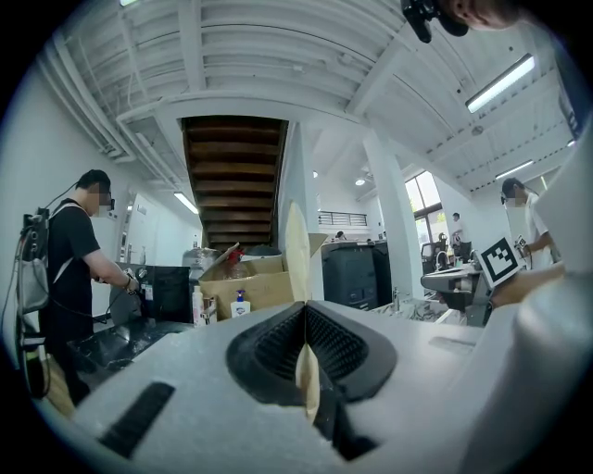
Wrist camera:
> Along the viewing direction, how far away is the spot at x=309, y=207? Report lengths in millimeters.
~1100 mm
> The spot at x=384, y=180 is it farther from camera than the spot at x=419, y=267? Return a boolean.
true
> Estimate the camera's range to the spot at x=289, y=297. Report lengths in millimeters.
~694 mm
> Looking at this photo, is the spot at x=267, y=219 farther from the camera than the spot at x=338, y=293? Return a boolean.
true
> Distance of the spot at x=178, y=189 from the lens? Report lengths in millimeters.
~2133 mm
